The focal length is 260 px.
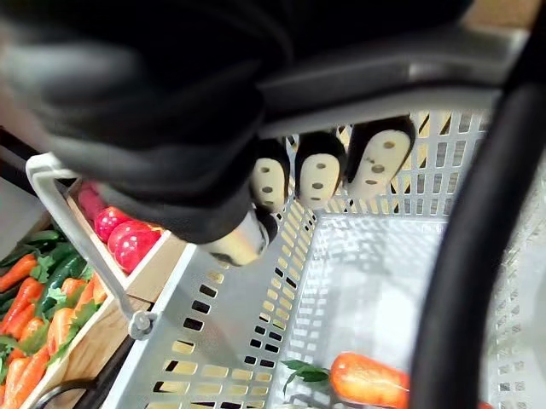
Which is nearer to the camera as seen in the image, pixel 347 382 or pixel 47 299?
pixel 347 382

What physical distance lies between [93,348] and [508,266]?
62.4 centimetres

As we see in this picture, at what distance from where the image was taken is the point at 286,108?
2.62 inches

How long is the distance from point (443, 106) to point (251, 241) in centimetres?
7.4

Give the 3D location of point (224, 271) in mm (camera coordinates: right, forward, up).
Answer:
(-35, 220, -48)

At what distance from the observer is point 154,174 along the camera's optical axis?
0.193ft

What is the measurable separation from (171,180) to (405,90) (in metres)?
0.06

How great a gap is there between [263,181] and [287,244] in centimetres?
21.3

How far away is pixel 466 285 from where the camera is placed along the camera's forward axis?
4.9 cm

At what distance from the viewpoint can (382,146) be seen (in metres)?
0.09

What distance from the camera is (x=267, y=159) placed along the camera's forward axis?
89 millimetres

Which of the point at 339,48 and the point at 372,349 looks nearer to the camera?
the point at 339,48

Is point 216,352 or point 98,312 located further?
point 98,312

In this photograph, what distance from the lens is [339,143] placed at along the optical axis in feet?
0.30

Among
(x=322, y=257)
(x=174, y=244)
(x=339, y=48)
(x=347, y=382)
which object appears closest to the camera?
(x=339, y=48)

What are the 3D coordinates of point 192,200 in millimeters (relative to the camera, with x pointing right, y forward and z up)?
(-20, 69, 4)

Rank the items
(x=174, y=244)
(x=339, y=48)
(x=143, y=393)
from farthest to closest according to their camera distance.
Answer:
(x=174, y=244), (x=143, y=393), (x=339, y=48)

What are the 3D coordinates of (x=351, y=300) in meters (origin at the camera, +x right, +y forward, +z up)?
(0.108, 0.328, -0.109)

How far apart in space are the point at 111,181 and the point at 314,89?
0.05 meters

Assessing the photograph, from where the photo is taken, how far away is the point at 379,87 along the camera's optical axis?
0.197ft

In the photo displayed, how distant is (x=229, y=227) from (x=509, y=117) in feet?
0.24

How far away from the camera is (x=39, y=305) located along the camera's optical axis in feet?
1.78

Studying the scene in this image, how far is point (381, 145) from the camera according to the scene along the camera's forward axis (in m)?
0.09
